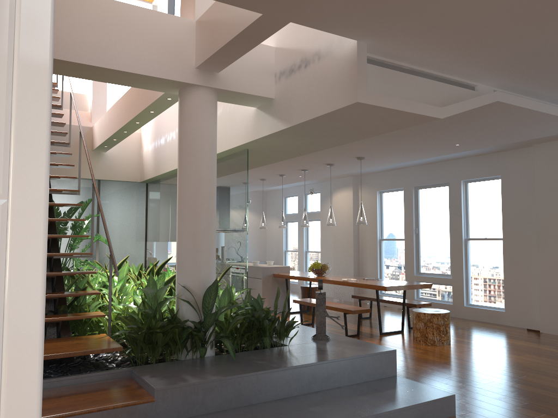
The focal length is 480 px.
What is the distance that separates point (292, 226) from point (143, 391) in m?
9.82

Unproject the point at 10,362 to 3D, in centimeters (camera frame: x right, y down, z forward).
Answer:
(-22, 13, 40)

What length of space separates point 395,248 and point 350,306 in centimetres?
323

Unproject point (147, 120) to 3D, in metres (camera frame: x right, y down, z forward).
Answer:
(-1.54, -1.04, 5.66)

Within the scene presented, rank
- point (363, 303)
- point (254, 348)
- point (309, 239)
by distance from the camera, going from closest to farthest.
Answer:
point (254, 348) → point (363, 303) → point (309, 239)

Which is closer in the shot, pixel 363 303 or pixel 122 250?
pixel 122 250

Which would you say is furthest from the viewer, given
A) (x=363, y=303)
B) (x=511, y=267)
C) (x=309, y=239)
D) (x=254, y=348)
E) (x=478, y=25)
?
(x=309, y=239)

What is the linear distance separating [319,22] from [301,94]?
2.97ft

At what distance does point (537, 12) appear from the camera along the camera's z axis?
2.99 meters

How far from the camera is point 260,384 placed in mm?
3420

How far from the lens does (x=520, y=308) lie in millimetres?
7271

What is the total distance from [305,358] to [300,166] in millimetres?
4589

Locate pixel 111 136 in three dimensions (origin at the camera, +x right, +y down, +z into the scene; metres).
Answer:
(-2.27, -0.98, 6.55)

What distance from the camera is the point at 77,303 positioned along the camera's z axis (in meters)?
4.46

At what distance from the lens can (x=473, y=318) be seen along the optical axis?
7950mm

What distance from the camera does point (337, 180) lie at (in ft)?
35.8

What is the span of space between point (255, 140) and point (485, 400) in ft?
9.91

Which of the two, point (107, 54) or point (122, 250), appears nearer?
point (107, 54)

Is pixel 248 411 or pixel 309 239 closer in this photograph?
pixel 248 411

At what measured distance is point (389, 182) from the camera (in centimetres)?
971

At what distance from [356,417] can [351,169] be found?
5603 mm

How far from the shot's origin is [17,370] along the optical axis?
398 mm

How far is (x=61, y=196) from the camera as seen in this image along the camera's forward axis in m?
7.41
